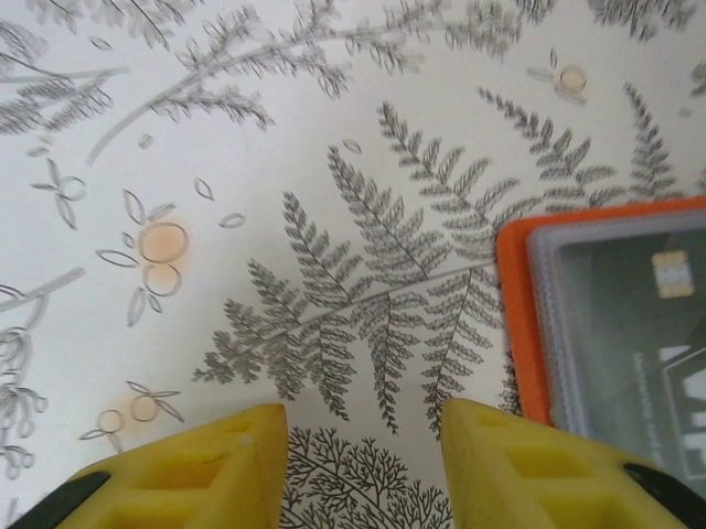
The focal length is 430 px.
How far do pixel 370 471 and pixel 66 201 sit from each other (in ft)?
0.36

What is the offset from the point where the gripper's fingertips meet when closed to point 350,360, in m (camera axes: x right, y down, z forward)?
(-0.004, -0.009, 0.019)

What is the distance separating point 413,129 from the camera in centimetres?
12.2

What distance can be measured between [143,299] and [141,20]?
0.08 m

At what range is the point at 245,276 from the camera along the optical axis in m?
0.12

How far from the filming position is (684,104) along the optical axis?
4.90 inches

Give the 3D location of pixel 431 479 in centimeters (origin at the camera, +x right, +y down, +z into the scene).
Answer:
(1.9, 5.4, 10.8)

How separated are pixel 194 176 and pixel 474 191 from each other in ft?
0.26

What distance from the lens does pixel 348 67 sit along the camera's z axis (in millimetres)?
125

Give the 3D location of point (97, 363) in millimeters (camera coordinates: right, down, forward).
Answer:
(-68, 26, 111)

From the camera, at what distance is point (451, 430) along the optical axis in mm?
83

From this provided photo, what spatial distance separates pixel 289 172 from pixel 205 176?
2.3 cm

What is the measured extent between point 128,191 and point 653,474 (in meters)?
0.13

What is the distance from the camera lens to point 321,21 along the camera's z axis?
0.416 feet

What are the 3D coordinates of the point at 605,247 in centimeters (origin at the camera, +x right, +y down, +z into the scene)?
(6.3, -0.5, 10.8)

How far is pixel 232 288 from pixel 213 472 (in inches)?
2.06

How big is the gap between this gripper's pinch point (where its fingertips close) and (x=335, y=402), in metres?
0.02

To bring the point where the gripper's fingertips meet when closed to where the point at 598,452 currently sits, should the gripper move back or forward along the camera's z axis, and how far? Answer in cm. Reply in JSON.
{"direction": "back", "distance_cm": 2.8}

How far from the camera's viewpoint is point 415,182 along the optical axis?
0.12m

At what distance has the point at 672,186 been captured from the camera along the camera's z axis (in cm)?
12.1

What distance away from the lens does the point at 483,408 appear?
0.08 meters

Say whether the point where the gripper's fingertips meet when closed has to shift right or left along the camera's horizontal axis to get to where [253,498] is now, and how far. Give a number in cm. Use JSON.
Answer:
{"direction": "left", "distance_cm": 1.8}
